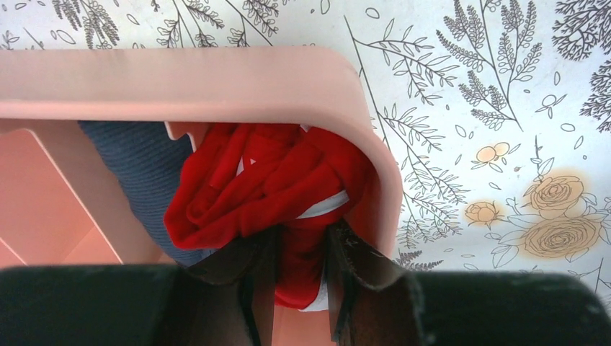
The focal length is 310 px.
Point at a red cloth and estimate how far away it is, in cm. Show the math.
Location: (304, 165)
Opposite edges: (184, 164), (325, 227)
Span in the image = √((325 - 184)² + (227 - 164)²) = 154 px
True span ≈ 5.8 cm
Distance from the camera = focal length · true span / span in the image = 310 · 5.8 / 154 = 11.7 cm
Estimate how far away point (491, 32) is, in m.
0.13
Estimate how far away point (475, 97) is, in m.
0.15
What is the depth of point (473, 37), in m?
0.13
